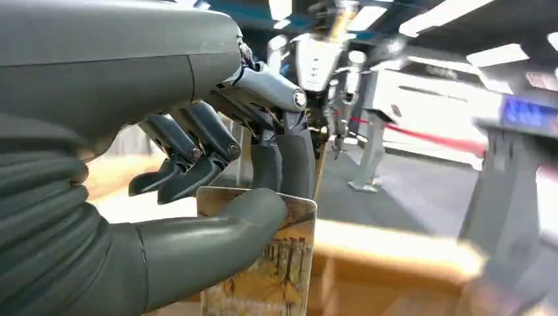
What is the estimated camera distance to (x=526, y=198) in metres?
1.214

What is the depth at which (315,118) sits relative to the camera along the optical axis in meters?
2.138
